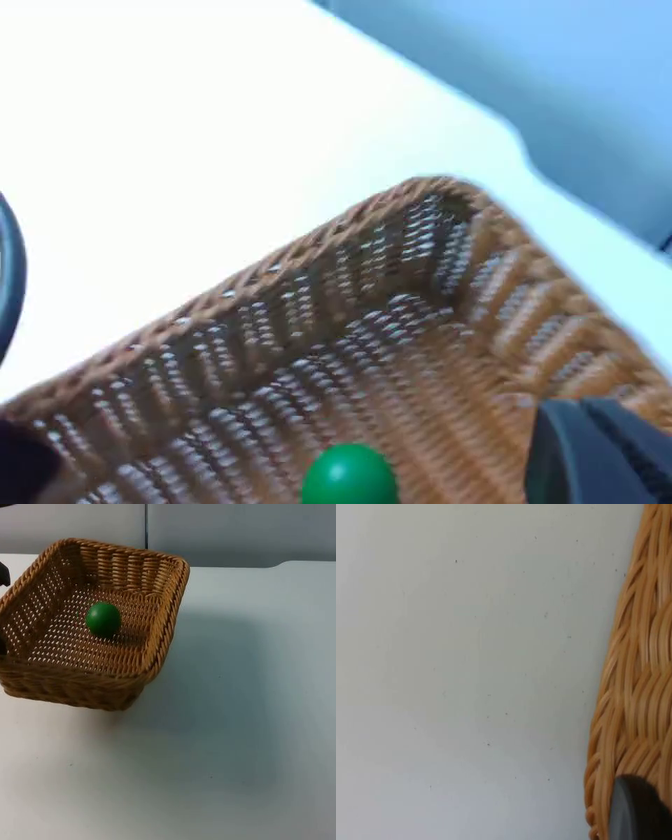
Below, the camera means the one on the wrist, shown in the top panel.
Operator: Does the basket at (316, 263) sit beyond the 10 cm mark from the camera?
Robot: Yes.
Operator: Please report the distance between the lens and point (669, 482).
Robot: It's 9.2 cm away.
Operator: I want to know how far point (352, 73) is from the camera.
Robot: Point (352, 73) sits about 52.2 cm away.
